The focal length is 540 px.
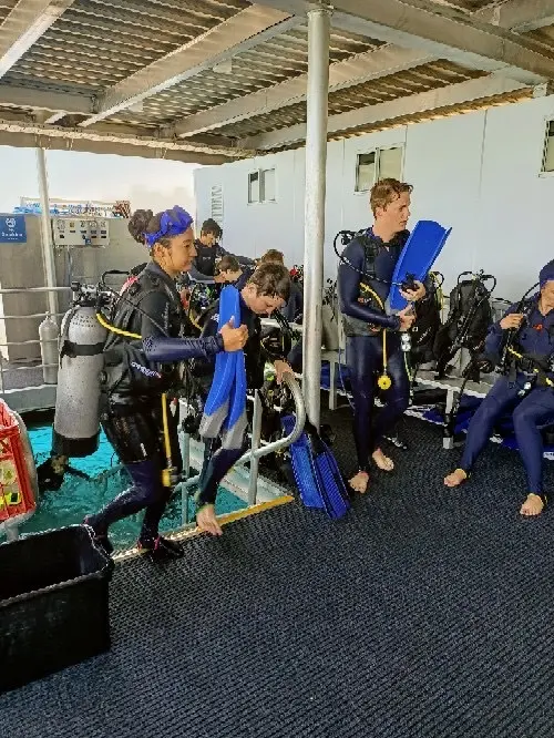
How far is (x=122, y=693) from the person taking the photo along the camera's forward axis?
183cm

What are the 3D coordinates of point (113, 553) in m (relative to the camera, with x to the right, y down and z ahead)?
(-0.78, 0.88, 2.58)

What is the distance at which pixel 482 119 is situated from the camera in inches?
193

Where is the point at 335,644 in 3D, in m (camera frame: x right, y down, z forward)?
(0.22, 1.05, 2.07)

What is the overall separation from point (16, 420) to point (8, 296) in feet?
16.3

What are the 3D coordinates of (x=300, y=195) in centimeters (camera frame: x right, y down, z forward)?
(30, -221, 695)

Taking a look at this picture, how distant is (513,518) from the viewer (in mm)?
3029

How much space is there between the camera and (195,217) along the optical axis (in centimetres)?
948

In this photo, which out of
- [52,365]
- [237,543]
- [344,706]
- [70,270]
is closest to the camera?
[344,706]

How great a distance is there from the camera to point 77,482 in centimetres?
459

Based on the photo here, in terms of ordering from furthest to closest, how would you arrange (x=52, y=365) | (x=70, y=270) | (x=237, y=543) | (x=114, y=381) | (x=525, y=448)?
(x=70, y=270)
(x=52, y=365)
(x=525, y=448)
(x=237, y=543)
(x=114, y=381)

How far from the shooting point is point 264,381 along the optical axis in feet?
10.3

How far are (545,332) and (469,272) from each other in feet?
6.24

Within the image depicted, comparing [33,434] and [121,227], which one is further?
[121,227]

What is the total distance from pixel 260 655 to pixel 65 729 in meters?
0.68

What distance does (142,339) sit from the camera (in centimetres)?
215

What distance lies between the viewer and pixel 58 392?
3.17 meters

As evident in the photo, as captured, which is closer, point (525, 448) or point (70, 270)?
point (525, 448)

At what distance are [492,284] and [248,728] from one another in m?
4.41

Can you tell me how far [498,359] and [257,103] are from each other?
478cm

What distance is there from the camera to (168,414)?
2.38m

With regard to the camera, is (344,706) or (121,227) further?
(121,227)

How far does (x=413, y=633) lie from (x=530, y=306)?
213 centimetres
